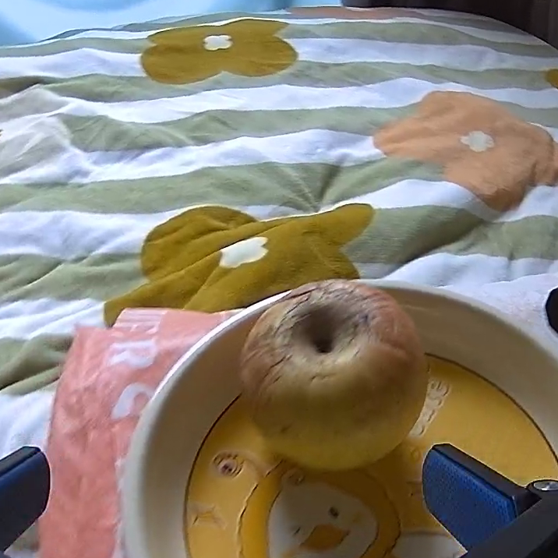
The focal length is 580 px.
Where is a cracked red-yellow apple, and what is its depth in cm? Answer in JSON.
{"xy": [331, 363], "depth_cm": 19.4}
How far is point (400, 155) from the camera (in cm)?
71.9
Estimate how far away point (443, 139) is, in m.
0.741
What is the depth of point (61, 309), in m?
0.568
